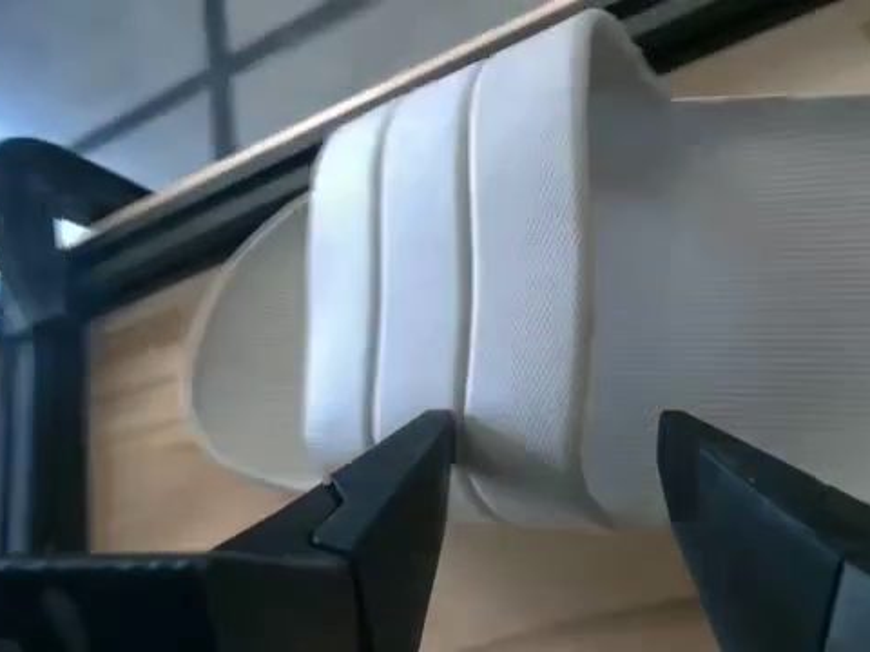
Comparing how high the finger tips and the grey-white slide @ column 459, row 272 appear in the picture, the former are lower.
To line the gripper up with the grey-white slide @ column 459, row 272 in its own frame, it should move 0.02 m left and 0.03 m up.
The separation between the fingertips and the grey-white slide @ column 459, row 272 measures 0.04 m.
